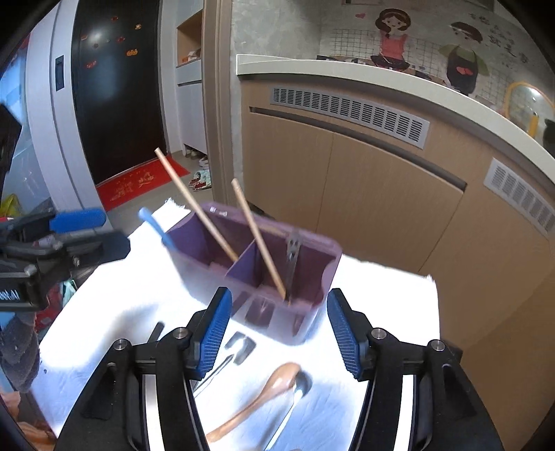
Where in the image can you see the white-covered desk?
[381,295]

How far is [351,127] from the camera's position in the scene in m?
0.568

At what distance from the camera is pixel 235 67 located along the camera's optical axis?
717mm

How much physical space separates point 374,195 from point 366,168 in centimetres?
8.8

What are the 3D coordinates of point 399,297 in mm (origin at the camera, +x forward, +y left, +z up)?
(290, -192, -99)

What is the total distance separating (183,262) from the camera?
21.4 cm

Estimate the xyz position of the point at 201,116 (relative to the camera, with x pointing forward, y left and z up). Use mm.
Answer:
(1466, 632, 975)

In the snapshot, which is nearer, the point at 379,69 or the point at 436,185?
the point at 379,69

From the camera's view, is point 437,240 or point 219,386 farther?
point 437,240

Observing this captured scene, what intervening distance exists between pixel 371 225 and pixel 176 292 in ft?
2.062

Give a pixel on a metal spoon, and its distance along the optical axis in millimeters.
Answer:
(298, 395), 192 millimeters

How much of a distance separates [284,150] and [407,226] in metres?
0.548

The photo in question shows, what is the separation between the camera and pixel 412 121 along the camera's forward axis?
1.382ft

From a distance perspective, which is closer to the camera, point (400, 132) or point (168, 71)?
point (400, 132)

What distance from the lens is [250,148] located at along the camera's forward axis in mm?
976

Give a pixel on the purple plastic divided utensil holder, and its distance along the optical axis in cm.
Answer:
(312, 312), 17.0 cm

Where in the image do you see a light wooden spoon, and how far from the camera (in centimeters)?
(263, 395), 18.8 centimeters

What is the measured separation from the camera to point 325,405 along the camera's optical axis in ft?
0.597

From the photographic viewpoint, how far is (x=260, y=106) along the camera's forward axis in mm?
789

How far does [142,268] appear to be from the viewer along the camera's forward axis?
0.313 m

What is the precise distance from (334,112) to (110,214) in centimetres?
161.9
